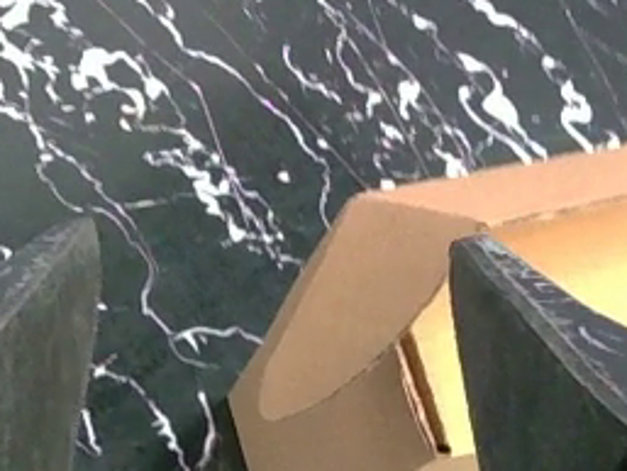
**Please report the distance between the lens and the point at <308, 423>. A rough figure will do.**
About 28 cm

**Please report the distance between the lens and the point at <530, 189>. A rough figure will do.**
About 19 cm

**Please report the distance between the lens and the point at <359, 142>. A rough figure will do.**
About 45 cm

**Please report the distance between the lens and the point at <379, 284>. A rough figure will do.**
About 19 cm

